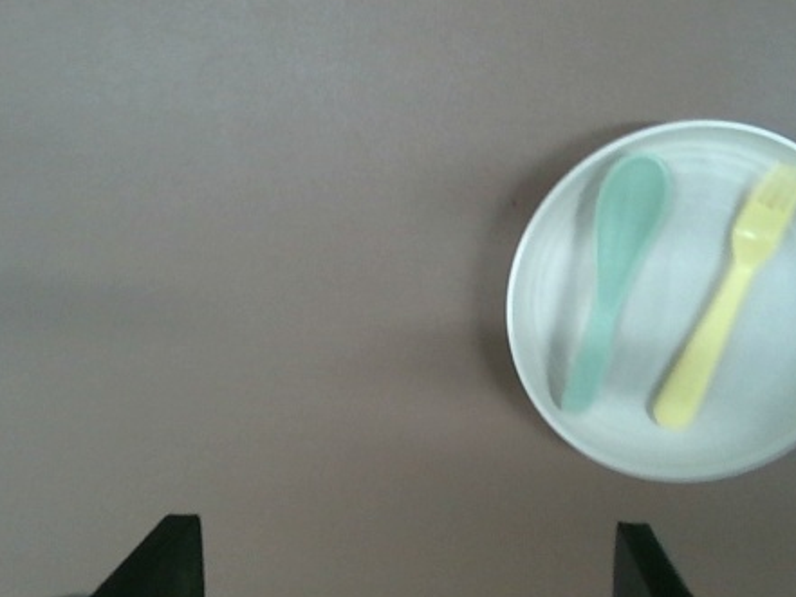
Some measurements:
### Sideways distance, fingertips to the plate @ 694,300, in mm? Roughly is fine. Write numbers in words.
one hundred forty-eight millimetres to the right

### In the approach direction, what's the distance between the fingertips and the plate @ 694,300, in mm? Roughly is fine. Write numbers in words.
two hundred forty-two millimetres

